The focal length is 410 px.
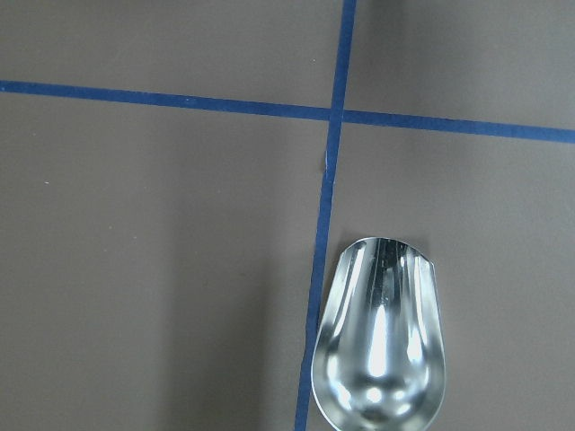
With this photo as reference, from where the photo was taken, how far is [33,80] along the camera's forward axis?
35.9cm

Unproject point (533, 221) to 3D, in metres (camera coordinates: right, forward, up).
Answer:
(0.197, 0.332, -0.006)

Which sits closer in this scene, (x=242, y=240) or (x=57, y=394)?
(x=242, y=240)

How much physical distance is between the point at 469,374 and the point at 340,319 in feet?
0.390

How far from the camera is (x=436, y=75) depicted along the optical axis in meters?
0.331

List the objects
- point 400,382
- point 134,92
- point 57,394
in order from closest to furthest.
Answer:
point 400,382
point 134,92
point 57,394

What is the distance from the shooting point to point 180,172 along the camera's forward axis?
35.3 cm

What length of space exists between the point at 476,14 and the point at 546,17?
0.053 metres

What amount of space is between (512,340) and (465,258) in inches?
3.09

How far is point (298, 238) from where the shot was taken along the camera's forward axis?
0.348 m

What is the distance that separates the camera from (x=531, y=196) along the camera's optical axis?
331mm

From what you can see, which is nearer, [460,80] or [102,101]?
[460,80]

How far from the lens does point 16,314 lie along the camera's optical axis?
0.374 m

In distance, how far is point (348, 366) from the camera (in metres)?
0.332

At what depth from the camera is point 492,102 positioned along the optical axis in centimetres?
32.8

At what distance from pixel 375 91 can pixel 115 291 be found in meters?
0.280

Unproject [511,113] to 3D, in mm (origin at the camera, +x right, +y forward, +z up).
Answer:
(177, 328, 80)

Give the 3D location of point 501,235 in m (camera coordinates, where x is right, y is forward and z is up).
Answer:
(0.173, 0.335, -0.018)

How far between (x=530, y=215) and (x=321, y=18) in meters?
0.232

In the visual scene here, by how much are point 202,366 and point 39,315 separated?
0.155 metres

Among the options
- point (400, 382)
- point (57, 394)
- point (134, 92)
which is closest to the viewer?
point (400, 382)

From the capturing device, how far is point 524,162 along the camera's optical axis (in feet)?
1.080
